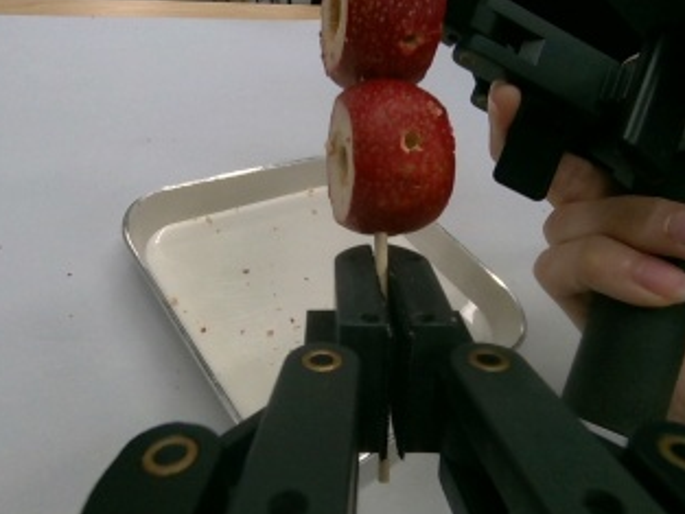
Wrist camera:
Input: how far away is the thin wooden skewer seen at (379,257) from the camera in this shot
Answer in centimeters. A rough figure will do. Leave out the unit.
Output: 10
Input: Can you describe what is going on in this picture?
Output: A black gripper holds a thin wooden stick with red, fruit-like pieces threaded on it, above a shallow metal tray on a white surface. The tray has small crumbs scattered in it. On the right, a person's hand is gripping a black handheld device.
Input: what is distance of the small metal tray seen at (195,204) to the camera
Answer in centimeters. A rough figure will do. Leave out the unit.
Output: 23
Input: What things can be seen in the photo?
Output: There are red fruit-like pieces on a wooden stick, a metal tray with crumbs, a black gripper, and a hand holding a black device, all over a white surface.
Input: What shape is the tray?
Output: It is a shallow rectangle with rounded corners and a raised rim.
